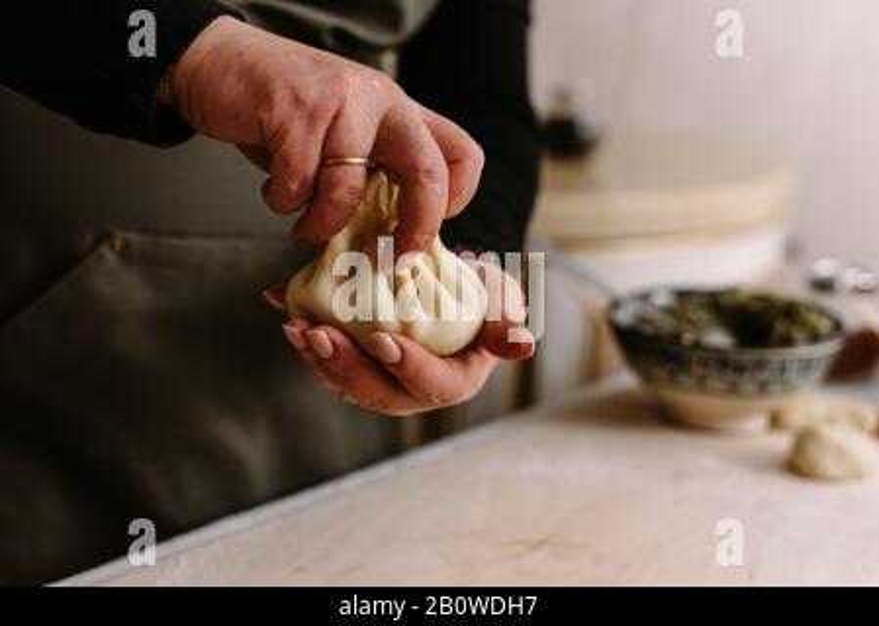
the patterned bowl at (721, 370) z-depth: 1.006 metres
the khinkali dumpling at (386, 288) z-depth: 0.701 metres
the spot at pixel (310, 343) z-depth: 0.675 metres
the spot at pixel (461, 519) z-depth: 0.886 metres
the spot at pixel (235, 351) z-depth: 0.933 metres
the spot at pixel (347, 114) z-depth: 0.601 metres
